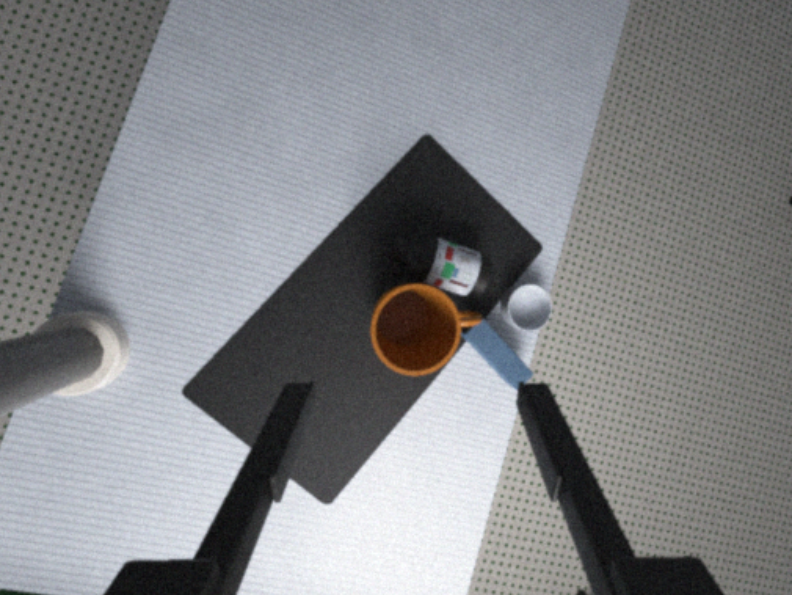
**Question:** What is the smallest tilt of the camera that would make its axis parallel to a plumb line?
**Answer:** 7 degrees

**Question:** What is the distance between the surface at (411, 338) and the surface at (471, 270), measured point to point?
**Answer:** 12 cm

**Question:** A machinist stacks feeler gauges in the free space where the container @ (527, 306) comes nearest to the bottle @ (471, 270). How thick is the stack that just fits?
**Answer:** 5 cm

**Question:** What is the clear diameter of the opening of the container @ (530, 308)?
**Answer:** 6 cm

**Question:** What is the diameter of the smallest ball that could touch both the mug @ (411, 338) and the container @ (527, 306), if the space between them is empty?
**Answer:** 6 cm

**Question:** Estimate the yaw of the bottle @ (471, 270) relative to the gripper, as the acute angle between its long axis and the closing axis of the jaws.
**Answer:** 18 degrees

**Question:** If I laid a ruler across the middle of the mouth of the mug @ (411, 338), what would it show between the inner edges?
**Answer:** 8 cm

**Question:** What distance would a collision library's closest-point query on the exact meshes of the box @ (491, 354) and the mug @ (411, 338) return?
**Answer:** 1 cm

